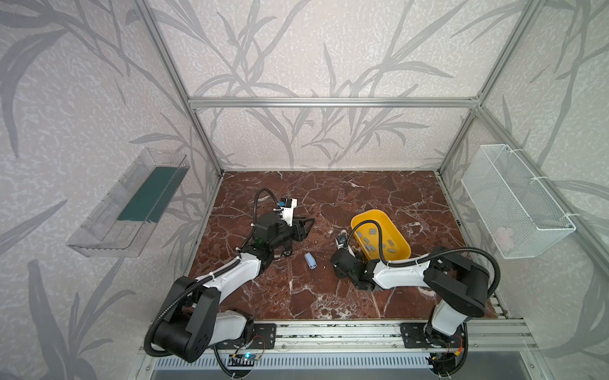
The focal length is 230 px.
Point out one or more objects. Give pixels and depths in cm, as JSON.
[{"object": "aluminium front rail", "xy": [482, 335], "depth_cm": 77.3}, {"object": "white wire mesh basket", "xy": [528, 227], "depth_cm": 62.1}]
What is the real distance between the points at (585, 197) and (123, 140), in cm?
127.3
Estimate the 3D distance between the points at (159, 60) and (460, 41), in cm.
105.1
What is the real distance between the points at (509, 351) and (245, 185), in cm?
120.2
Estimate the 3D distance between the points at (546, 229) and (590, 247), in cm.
9.3
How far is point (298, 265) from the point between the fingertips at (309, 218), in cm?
20.5
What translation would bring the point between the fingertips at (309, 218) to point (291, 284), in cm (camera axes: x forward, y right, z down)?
1.7, -6.7, 24.6
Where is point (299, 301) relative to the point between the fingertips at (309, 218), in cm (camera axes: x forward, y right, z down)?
-2.1, -3.5, 29.0
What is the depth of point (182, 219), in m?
0.967
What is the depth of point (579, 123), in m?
0.619
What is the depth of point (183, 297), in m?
0.423
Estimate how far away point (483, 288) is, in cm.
47.1
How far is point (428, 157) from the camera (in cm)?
122.3
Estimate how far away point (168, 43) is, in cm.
80.4
